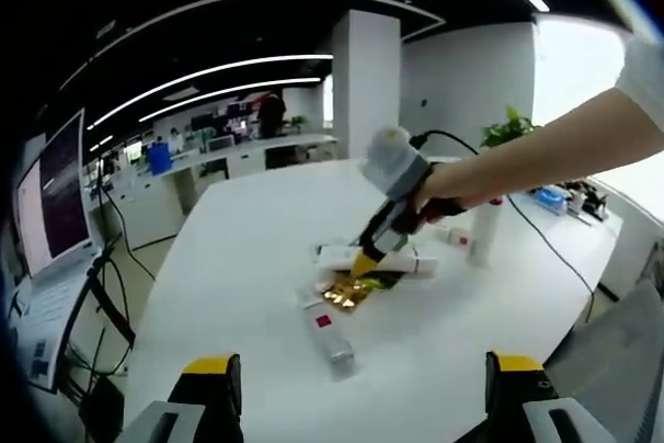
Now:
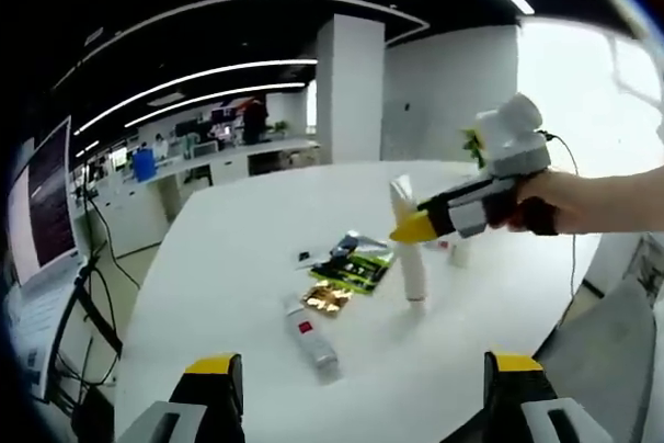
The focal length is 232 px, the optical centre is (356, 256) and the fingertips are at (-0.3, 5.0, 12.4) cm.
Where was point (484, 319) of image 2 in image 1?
[501, 319]
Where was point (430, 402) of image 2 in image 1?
[443, 401]
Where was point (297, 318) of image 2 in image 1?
[314, 312]
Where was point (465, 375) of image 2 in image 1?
[477, 374]
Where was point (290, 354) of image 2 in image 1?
[305, 349]
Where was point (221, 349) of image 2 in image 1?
[232, 343]
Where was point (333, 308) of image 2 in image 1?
[349, 304]
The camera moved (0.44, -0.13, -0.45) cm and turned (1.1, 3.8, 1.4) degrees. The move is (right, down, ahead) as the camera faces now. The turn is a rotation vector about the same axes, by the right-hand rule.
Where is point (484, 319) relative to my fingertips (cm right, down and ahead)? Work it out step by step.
Match in image 1: (501, 319)
Lens distortion: too large to triangulate
Estimated depth ≈ 29.2 cm
Right of the camera ≈ 18.7 cm
Down from the camera ≈ 9.1 cm
From the fingertips = (right, down, depth) - fingertips = (18.7, 9.1, 29.2) - (-0.3, 5.0, 12.4) = (19.0, 4.1, 16.8) cm
Between the fingers? no
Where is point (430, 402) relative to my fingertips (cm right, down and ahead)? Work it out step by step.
Match in image 1: (443, 401)
Lens distortion: too large to triangulate
Estimated depth ≈ 19.8 cm
Right of the camera ≈ 7.7 cm
Down from the camera ≈ 15.2 cm
From the fingertips = (right, down, depth) - fingertips = (7.7, 15.2, 19.8) - (-0.3, 5.0, 12.4) = (8.0, 10.2, 7.4) cm
Between the fingers? no
